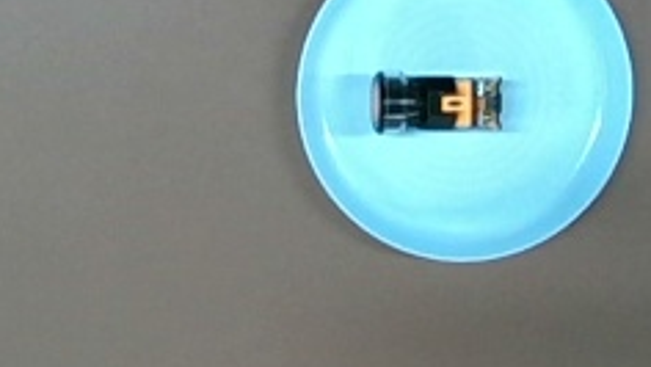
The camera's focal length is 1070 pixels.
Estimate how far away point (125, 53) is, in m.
0.608
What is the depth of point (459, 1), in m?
0.599
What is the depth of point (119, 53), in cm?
60.8
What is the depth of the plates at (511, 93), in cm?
59.7
